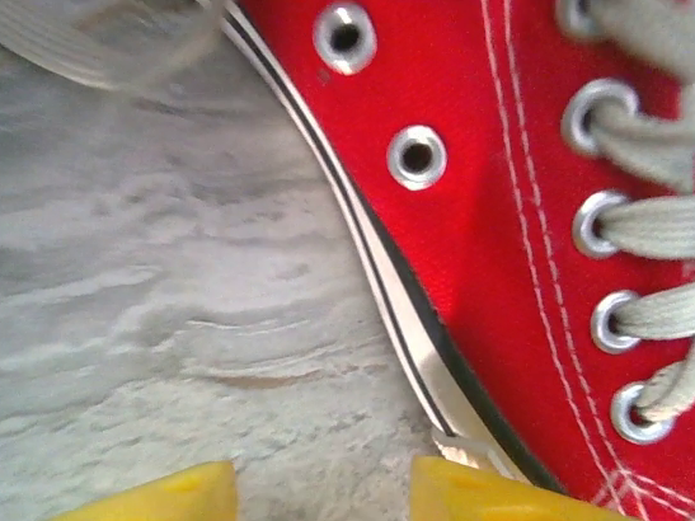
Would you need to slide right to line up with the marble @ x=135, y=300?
No

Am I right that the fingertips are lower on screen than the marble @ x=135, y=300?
Yes

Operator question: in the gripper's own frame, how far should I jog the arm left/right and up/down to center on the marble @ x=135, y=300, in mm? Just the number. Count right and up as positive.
(-36, +29)

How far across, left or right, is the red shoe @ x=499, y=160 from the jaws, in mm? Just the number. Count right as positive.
+25

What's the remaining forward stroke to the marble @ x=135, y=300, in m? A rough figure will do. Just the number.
0.02

